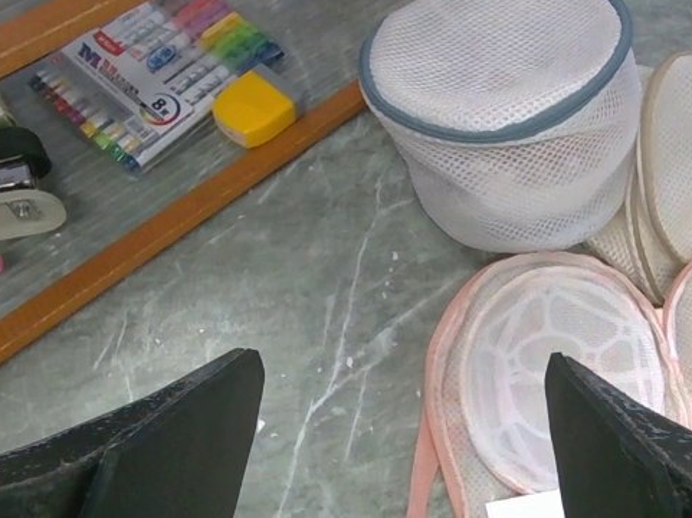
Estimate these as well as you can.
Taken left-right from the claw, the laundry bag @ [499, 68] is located 4.7 centimeters right.
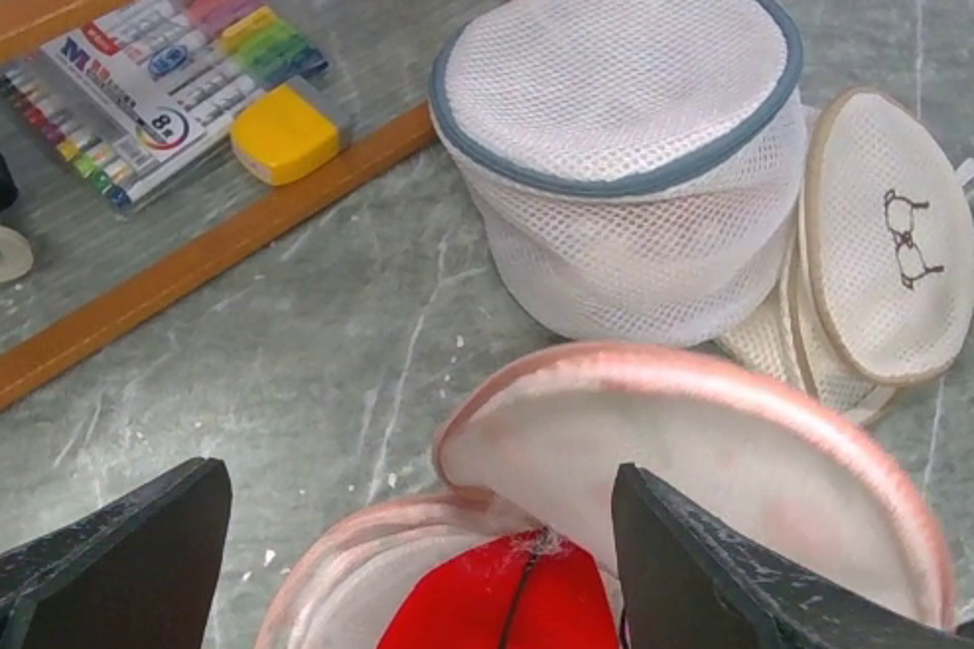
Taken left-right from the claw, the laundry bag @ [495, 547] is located 2.2 centimeters right.
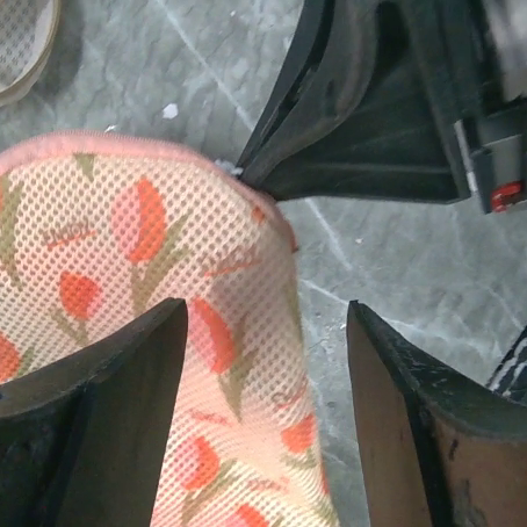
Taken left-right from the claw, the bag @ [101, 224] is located 5.9 centimeters left.
